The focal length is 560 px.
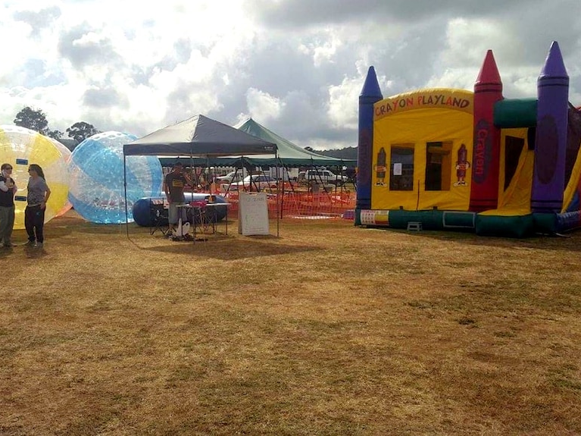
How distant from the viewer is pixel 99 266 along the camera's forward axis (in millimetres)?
8834

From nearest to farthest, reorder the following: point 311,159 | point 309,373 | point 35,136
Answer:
point 309,373 < point 35,136 < point 311,159

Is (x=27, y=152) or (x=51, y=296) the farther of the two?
(x=27, y=152)

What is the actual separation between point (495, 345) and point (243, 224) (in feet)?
28.1

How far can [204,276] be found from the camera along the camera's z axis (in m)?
8.06

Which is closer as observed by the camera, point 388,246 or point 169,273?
point 169,273

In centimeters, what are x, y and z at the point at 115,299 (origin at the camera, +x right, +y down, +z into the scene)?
(-208, 97, 666)

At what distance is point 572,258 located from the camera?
9.64 metres

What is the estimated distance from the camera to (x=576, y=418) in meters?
3.59

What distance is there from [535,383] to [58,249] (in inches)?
354

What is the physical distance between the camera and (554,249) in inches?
421

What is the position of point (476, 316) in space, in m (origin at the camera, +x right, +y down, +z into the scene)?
(1.98, 1.05, 5.98)

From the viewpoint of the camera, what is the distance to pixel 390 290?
7145mm

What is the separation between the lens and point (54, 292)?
7.02 metres

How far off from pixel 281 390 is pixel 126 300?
3.21 meters

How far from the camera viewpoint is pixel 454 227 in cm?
1361

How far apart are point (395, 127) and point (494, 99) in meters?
2.49

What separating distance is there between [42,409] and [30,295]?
138 inches

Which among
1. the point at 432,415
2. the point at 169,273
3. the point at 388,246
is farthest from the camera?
the point at 388,246

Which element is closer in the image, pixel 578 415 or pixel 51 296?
pixel 578 415

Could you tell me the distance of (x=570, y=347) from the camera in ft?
16.3

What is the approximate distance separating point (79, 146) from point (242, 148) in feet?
19.4

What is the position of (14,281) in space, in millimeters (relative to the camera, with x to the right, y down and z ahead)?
(-3769, 870, 7640)
